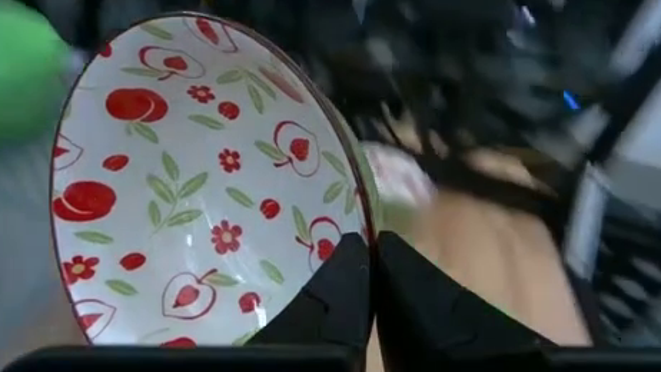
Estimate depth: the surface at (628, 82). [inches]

Maybe 24.7 inches.

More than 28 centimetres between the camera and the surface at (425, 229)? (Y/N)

Y

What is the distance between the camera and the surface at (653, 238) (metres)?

About 0.755 metres from the camera.

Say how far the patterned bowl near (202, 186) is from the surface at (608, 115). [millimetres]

About 675 millimetres.

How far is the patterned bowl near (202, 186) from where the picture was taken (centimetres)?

15.4 centimetres from the camera.

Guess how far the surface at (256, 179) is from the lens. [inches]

It's roughly 5.7 inches from the lens.

